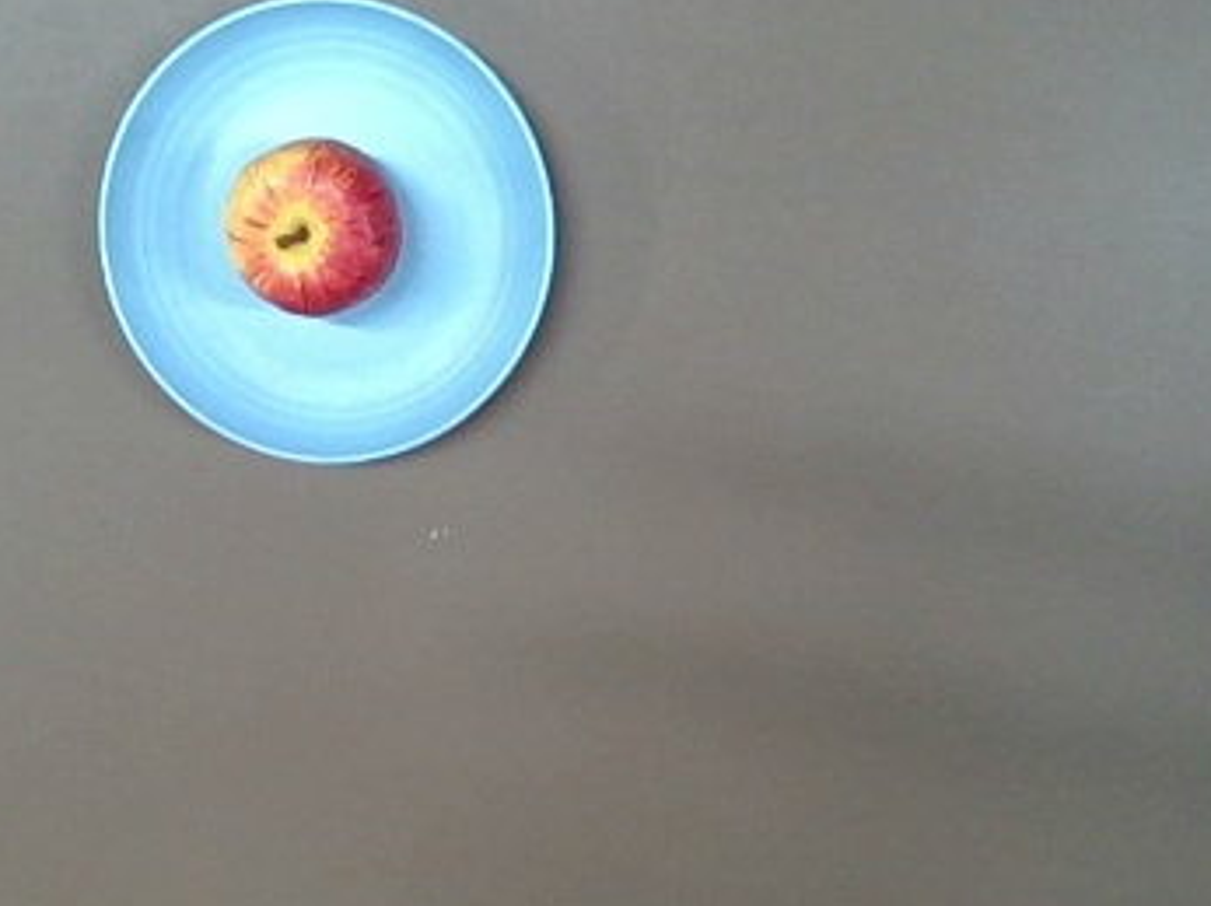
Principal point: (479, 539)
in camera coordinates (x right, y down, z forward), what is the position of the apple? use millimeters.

-69, -138, 553

